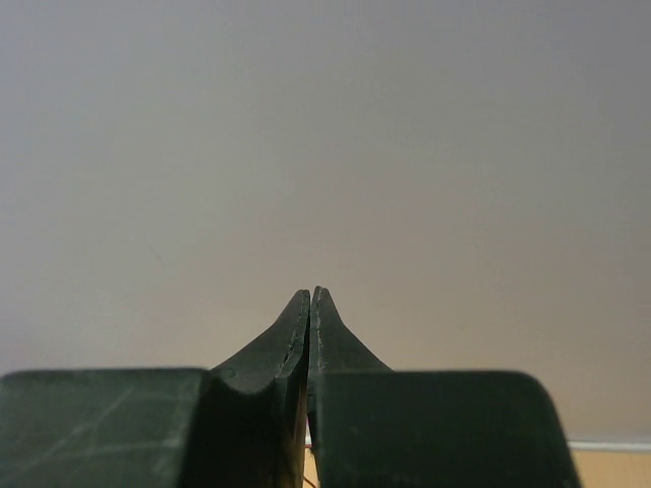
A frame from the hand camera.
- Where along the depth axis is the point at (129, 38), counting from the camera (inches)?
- 9.3 inches
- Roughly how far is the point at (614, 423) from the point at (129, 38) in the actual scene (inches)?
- 17.5 inches
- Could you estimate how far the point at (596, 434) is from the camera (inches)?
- 13.1 inches
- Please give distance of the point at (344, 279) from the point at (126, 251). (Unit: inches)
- 8.3 inches
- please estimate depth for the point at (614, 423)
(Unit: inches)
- 12.5 inches
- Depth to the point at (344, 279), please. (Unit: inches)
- 12.2 inches
